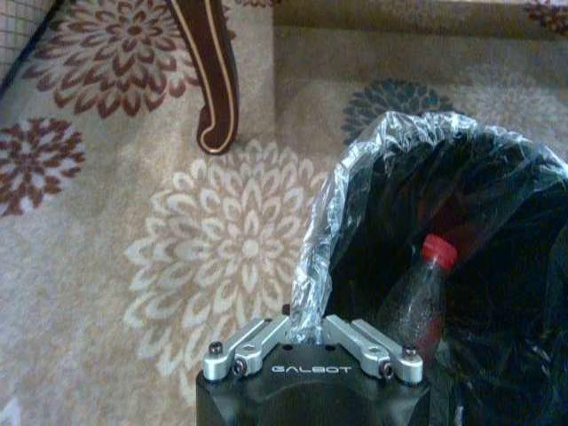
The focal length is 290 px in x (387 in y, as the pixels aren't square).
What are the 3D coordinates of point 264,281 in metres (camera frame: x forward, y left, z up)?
(0.510, 0.039, -0.092)

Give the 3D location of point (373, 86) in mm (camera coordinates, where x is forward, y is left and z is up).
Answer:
(788, -237, 260)

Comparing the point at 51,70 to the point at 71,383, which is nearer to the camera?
the point at 71,383

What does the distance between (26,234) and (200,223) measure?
30.7 cm

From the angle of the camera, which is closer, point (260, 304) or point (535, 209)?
point (535, 209)

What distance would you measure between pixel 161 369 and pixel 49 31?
0.799 meters

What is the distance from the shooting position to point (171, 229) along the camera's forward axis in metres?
0.544

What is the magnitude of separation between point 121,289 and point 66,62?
54.6 centimetres

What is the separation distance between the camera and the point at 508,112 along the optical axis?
77.5 cm

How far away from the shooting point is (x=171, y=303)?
0.480 metres

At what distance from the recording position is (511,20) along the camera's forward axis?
1010mm

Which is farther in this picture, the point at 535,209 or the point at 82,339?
the point at 82,339

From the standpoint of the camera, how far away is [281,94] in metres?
0.744

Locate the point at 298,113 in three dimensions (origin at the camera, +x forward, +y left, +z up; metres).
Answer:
(0.718, -0.029, 0.187)

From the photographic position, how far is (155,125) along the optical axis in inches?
26.13

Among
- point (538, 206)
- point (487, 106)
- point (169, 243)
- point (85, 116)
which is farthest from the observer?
point (487, 106)

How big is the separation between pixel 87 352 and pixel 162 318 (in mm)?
112

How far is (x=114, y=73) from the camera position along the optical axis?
734 millimetres

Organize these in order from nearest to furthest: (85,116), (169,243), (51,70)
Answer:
1. (169,243)
2. (85,116)
3. (51,70)

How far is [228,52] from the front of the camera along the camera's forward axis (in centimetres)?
51.3

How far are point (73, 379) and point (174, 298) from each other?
0.159 meters

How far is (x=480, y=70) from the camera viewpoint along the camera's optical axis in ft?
2.815

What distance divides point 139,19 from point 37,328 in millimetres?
695
